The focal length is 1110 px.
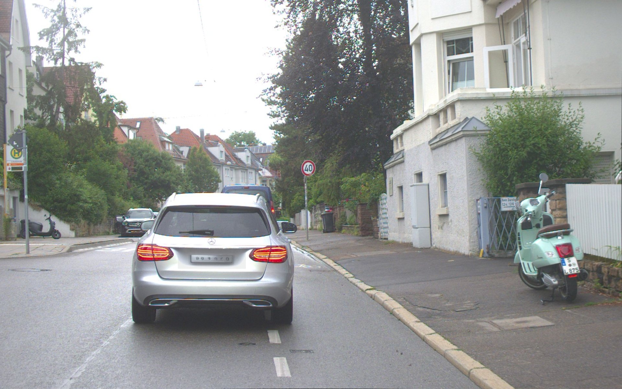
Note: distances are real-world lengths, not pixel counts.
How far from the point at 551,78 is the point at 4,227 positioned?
22272mm

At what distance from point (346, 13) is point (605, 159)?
12.9m

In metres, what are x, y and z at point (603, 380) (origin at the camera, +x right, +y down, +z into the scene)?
(2.18, 1.40, 8.24)

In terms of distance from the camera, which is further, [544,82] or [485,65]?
[485,65]

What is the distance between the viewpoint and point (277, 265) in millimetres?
11327

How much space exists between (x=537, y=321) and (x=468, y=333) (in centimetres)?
85

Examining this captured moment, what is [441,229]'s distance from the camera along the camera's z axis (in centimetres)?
2443

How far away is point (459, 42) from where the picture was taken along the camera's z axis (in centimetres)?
2722

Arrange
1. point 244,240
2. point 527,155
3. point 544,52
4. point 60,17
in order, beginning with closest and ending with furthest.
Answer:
point 244,240 < point 527,155 < point 544,52 < point 60,17

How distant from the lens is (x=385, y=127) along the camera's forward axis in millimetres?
33079

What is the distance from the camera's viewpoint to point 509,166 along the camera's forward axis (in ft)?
65.8

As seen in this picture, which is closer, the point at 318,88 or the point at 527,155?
the point at 527,155

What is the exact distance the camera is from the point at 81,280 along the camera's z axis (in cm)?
1764

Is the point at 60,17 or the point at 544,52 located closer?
the point at 544,52

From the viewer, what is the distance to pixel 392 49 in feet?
108

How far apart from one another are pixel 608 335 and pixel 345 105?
2403 centimetres

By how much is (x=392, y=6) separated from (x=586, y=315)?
883 inches

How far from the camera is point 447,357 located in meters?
10.2

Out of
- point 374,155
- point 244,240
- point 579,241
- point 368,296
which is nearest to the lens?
point 244,240

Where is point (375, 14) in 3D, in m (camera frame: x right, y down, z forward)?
(2.08, -5.48, 34.71)

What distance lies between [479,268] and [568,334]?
799cm

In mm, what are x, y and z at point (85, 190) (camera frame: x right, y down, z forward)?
(-11881, 13, 58949)

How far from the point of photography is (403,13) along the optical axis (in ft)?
107
